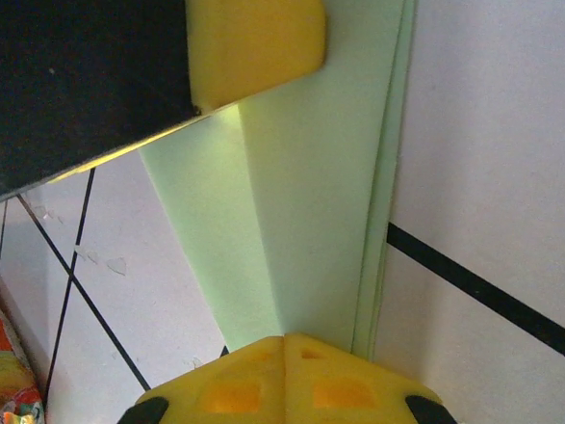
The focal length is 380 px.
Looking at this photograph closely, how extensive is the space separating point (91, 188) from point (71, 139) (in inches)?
4.55

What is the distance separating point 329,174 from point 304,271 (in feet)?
0.079

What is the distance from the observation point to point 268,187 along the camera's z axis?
0.099 meters

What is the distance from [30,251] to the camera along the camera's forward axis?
0.701 feet

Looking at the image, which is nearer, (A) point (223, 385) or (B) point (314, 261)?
(A) point (223, 385)

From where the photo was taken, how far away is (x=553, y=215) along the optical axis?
0.062 metres

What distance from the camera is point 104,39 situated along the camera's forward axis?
2.19 inches

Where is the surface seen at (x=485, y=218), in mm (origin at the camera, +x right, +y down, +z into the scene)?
(36, 1, 68)

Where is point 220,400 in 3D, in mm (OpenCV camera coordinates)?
(-12, 36, 71)

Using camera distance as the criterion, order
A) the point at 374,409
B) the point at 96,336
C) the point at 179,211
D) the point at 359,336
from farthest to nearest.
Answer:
the point at 96,336 → the point at 179,211 → the point at 359,336 → the point at 374,409

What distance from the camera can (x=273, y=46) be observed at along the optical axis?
0.233 ft

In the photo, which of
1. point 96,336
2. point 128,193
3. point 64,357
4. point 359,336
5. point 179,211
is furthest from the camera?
point 64,357

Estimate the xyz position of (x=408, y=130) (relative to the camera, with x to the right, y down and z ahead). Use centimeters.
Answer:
(2.5, -1.6, 7.6)

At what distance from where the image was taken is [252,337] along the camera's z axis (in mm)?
105

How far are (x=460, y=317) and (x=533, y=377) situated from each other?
1.4cm

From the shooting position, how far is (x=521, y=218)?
2.53 inches

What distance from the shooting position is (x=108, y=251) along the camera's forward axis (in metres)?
0.155

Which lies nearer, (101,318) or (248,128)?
(248,128)

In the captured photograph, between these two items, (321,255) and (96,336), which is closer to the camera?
(321,255)

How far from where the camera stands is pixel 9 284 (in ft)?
0.787

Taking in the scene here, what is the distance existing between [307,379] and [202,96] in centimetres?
5.3

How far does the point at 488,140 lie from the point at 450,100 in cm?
1.0

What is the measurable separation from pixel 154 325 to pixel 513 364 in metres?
0.112
